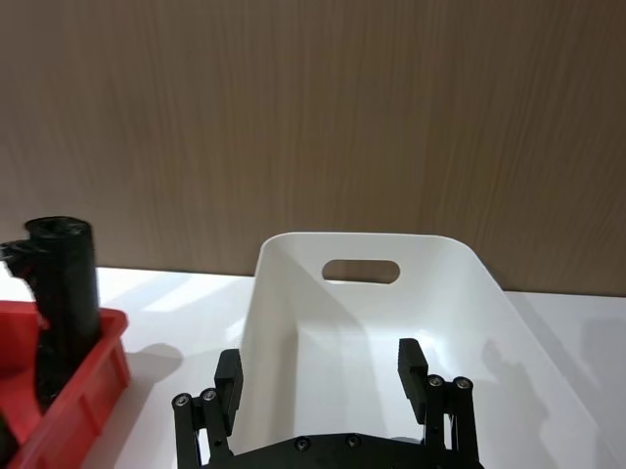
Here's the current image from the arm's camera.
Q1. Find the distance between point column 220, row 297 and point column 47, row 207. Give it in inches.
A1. Estimated: 9.6 inches.

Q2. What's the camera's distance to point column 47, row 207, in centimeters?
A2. It's roughly 47.3 centimeters from the lens.

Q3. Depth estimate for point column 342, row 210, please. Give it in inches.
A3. 17.5 inches, roughly.

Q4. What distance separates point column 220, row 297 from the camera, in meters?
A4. About 0.466 meters from the camera.

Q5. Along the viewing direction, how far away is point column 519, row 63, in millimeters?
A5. Maybe 353 millimeters.

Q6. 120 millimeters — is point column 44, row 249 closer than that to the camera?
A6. no

